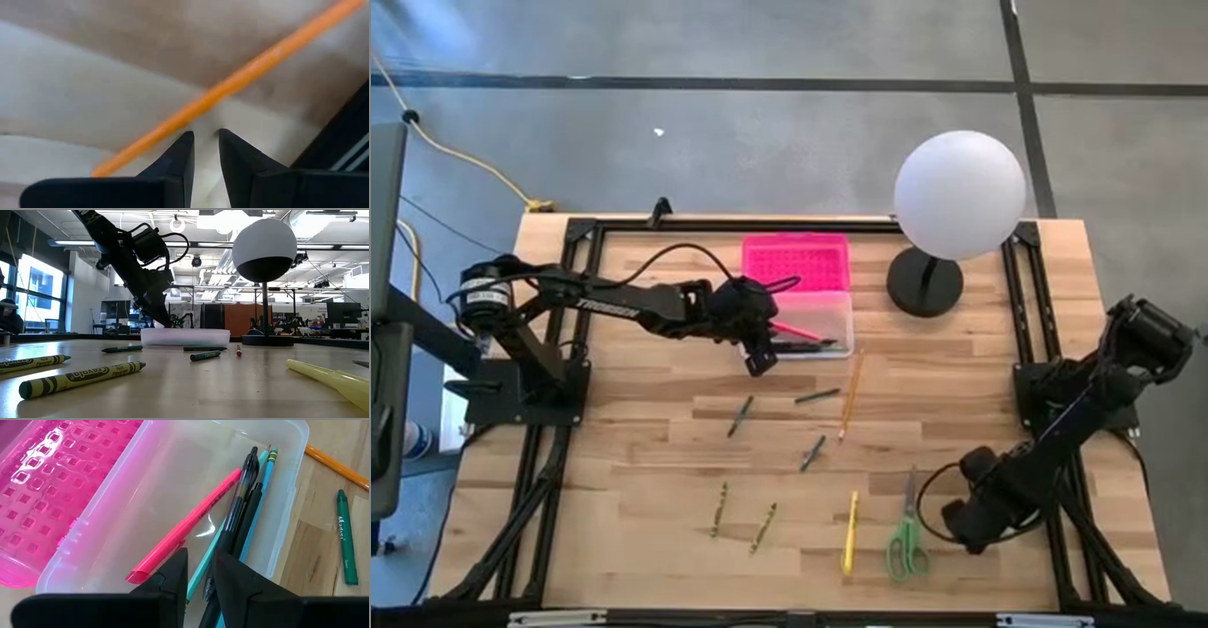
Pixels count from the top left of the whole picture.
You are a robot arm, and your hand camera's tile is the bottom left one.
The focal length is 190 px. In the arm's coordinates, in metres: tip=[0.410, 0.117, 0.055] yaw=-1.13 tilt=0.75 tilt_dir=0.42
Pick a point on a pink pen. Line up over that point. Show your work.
Pink pen: at (190, 524)
Spot straight below the gripper: (198, 570)
Offset right in the image ≈ -0.006 m
Offset up in the image ≈ 0.037 m
Image right, in the arm's axes = (cos(yaw), sin(yaw)) = (cos(-1.13), sin(-1.13)) = (0.427, -0.904)
Image up, in the arm's axes = (-sin(yaw), cos(yaw)) = (0.904, 0.427)
Move = offset right * image right + offset up * image up = -0.006 * (0.427, -0.904) + 0.037 * (0.904, 0.427) = (0.031, 0.021) m
Goal = tip + move = (0.410, 0.117) + (0.031, 0.021) = (0.441, 0.138) m
Length of the move = sqrt(0.031^2 + 0.021^2) = 0.037 m
Lined up before moving (within 0.02 m)? 0.037 >= 0.02, so no
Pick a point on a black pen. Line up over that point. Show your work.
Black pen: at (238, 495)
Spot straight below the gripper: (198, 570)
Offset right in the image ≈ 0.037 m
Offset up in the image ≈ 0.063 m
Image right, in the arm's axes = (cos(yaw), sin(yaw)) = (cos(-1.13), sin(-1.13)) = (0.427, -0.904)
Image up, in the arm's axes = (-sin(yaw), cos(yaw)) = (0.904, 0.427)
Move = offset right * image right + offset up * image up = 0.037 * (0.427, -0.904) + 0.063 * (0.904, 0.427) = (0.073, -0.007) m
Goal = tip + move = (0.410, 0.117) + (0.073, -0.007) = (0.483, 0.110) m
Length of the move = sqrt(0.073^2 + (-0.007)^2) = 0.073 m
Lined up before moving (within 0.02 m)? 0.073 >= 0.02, so no
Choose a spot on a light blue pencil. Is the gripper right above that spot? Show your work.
Light blue pencil: at (262, 495)
Spot straight below the gripper: (198, 570)
Offset right in the image ≈ 0.058 m
Offset up in the image ≈ 0.065 m
Image right, in the arm's axes = (cos(yaw), sin(yaw)) = (cos(-1.13), sin(-1.13)) = (0.427, -0.904)
Image up, in the arm's axes = (-sin(yaw), cos(yaw)) = (0.904, 0.427)
Move = offset right * image right + offset up * image up = 0.058 * (0.427, -0.904) + 0.065 * (0.904, 0.427) = (0.084, -0.025) m
Goal = tip + move = (0.410, 0.117) + (0.084, -0.025) = (0.494, 0.092) m
Length of the move = sqrt(0.084^2 + (-0.025)^2) = 0.088 m
Lined up (within 0.02 m)? 0.088 >= 0.02, so no
